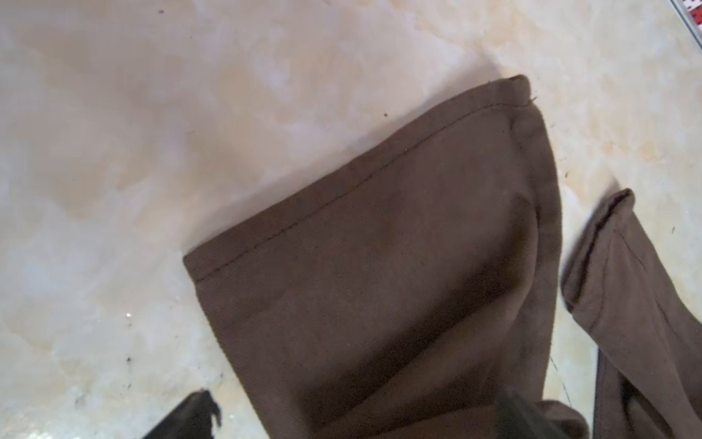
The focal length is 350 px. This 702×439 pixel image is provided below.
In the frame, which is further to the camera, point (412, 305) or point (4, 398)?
point (412, 305)

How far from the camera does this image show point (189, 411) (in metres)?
0.085

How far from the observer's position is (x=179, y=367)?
0.155 m

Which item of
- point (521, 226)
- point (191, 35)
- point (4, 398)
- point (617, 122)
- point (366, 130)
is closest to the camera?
point (4, 398)

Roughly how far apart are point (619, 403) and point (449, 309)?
159 millimetres

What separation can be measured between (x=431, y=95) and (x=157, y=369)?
197mm

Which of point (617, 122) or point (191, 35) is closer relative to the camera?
point (191, 35)

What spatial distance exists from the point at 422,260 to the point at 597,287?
14.1 centimetres

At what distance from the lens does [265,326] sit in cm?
16.8

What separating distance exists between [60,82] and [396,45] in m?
0.167

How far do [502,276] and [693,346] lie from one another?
213 millimetres

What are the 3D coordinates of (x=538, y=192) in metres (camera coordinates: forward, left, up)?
(0.235, -0.128, 0.017)

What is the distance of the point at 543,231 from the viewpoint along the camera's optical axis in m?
0.232

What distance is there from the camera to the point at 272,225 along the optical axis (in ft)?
0.560

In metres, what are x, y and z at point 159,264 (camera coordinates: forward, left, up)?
(0.154, 0.085, -0.019)

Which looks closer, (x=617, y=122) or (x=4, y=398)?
(x=4, y=398)

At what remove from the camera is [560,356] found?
23.8 centimetres

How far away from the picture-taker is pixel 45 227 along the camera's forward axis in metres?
0.141

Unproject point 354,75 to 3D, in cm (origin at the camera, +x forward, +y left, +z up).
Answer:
(19.4, -0.2, 7.6)

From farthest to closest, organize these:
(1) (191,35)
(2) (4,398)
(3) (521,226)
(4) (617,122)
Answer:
(4) (617,122)
(3) (521,226)
(1) (191,35)
(2) (4,398)

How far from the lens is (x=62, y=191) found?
0.470 ft

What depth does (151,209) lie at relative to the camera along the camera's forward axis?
15.5 centimetres

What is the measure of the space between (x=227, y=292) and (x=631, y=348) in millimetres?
268
